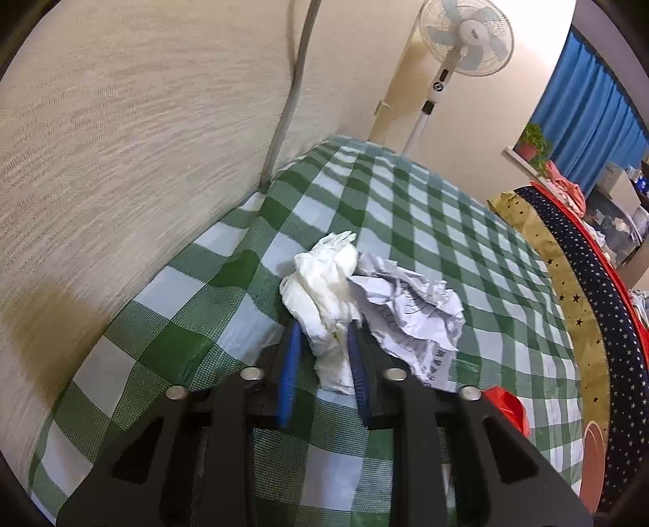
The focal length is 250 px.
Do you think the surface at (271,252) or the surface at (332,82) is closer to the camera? the surface at (271,252)
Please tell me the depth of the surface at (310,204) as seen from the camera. 20.0 centimetres
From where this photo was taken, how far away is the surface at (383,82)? 69.9 centimetres
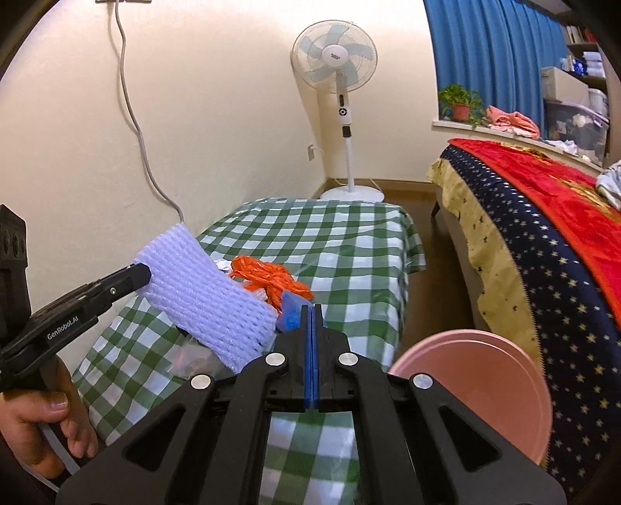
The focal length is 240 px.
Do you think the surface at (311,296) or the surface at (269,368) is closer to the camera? the surface at (269,368)
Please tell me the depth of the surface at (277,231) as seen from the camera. 54.7 centimetres
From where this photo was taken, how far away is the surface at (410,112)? 119.4 centimetres
